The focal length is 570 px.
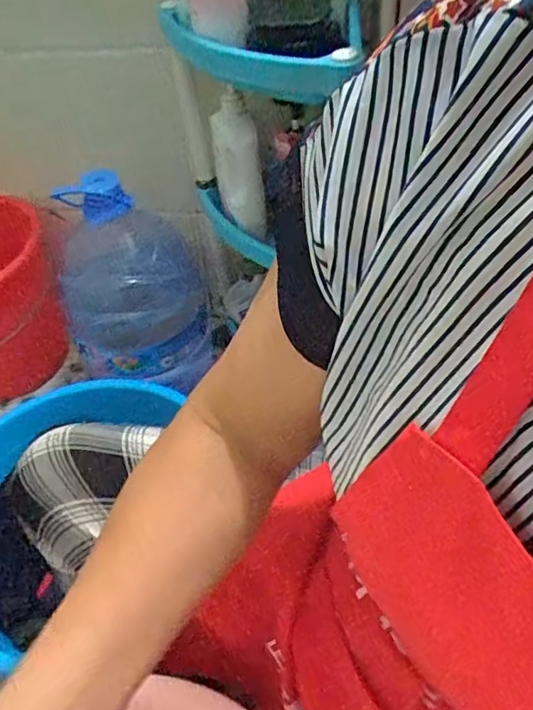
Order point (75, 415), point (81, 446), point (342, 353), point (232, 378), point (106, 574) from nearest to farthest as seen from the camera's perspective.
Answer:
point (342, 353) < point (106, 574) < point (232, 378) < point (81, 446) < point (75, 415)

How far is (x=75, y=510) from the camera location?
482 mm

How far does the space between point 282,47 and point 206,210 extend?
0.916 ft

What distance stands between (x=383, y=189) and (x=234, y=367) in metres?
0.158

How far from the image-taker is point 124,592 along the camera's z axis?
307 mm

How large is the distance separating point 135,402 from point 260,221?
1.267ft

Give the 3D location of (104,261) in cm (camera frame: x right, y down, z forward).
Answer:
(-25.5, -14.8, 89.8)

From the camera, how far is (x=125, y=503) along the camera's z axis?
0.344 meters

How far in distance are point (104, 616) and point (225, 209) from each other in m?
0.755

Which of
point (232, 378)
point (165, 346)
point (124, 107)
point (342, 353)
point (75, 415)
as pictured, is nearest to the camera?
point (342, 353)

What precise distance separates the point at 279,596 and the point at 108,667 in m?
0.175

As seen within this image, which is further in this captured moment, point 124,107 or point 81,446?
point 124,107

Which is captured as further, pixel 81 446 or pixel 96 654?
pixel 81 446

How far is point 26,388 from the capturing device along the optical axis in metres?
1.194

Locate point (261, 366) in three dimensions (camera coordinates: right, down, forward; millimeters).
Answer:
(-3, 7, 340)

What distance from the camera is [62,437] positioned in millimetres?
511

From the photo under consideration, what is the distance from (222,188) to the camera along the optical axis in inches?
36.17

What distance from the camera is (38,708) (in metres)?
0.279

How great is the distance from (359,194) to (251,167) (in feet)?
2.446

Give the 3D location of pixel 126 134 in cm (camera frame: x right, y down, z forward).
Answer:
(-20.0, -31.4, 80.9)

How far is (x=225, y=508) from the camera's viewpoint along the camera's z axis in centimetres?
34.6

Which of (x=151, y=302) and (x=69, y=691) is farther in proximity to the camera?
(x=151, y=302)

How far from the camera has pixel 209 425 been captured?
365 millimetres
